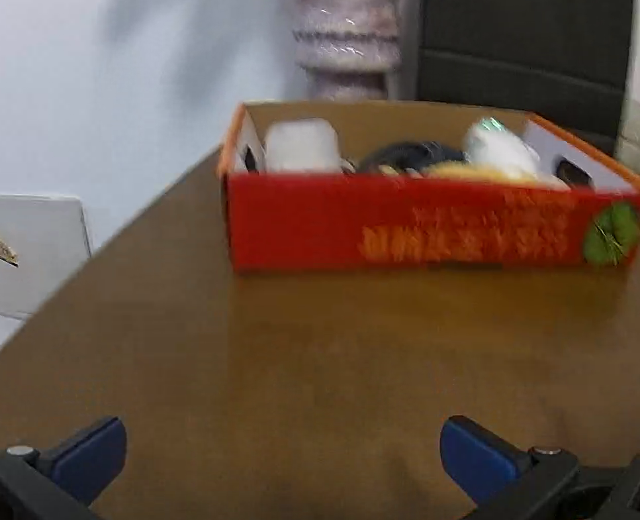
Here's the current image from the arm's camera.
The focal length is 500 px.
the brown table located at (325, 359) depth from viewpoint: 0.256 m.
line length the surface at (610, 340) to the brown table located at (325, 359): 0.184 m.
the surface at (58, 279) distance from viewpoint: 0.929 m.
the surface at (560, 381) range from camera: 0.242 m.
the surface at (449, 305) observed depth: 0.301 m.
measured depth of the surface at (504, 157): 0.357 m.
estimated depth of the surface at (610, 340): 0.274 m.
